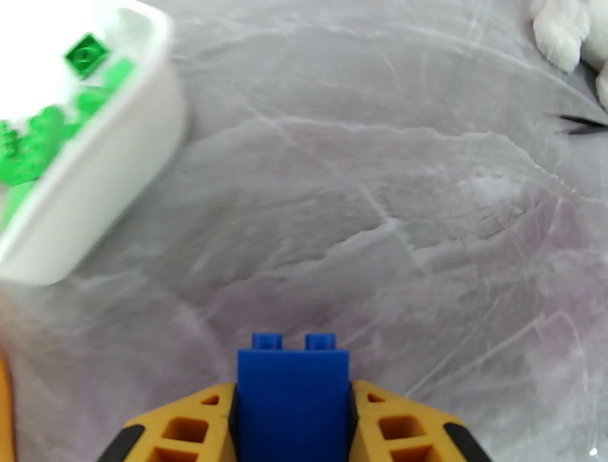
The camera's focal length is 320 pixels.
**point (436, 49) further from lens than point (337, 369)
Write 1 for yes and 0 for no.**
1

**Now find how far point (337, 369) is from the blue lego at (292, 376). [cm]**
1.2 centimeters

**For this image, determine the depth of the blue lego at (292, 376). [cm]**
8.2 centimeters

**what depth is point (423, 155) at
[cm]**
14.7 centimeters

